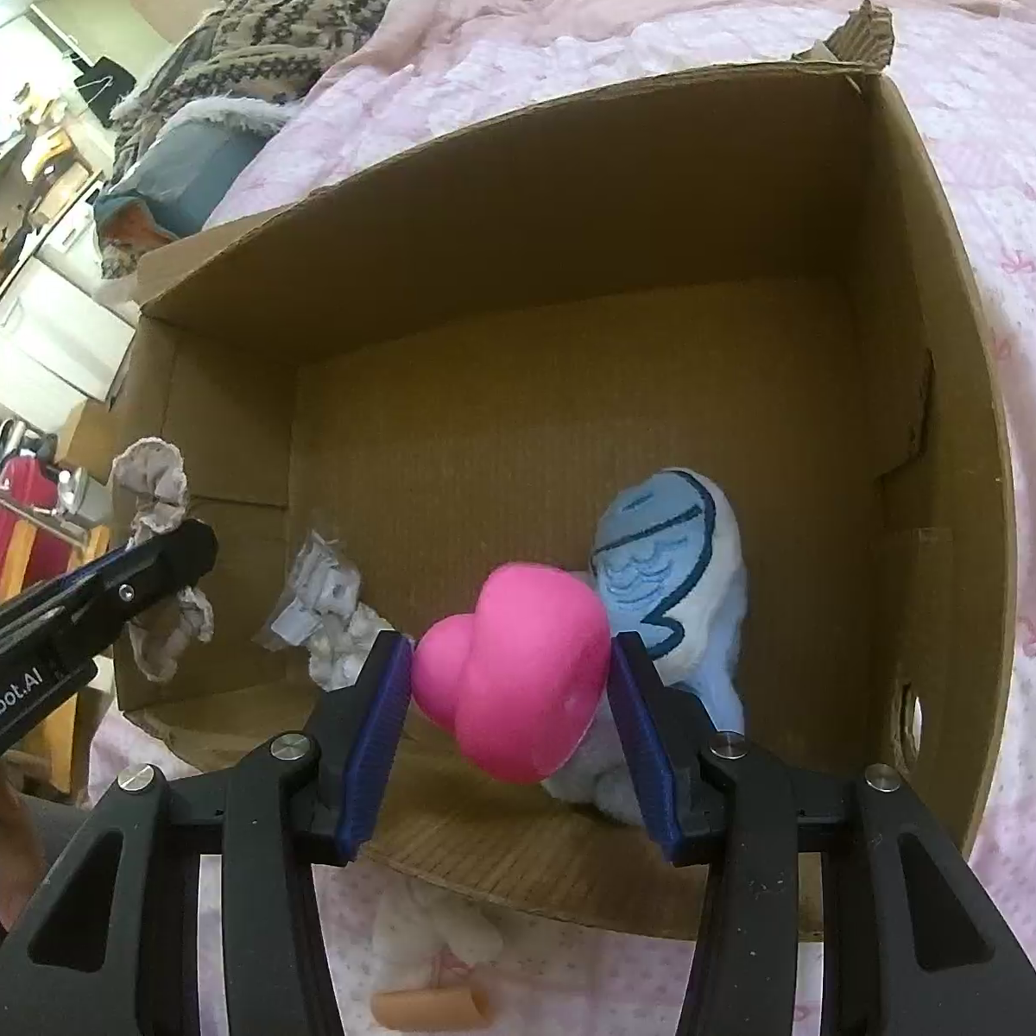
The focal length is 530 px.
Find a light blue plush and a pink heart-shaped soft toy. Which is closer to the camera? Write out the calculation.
Light blue plush: pixel (669, 553), depth ≈ 12.9 cm
Pink heart-shaped soft toy: pixel (516, 674), depth ≈ 9.3 cm
Comparison: 9.3 < 12.9
Closer: pink heart-shaped soft toy
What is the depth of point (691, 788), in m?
0.069
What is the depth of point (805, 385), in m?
0.164
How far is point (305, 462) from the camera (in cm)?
26.8
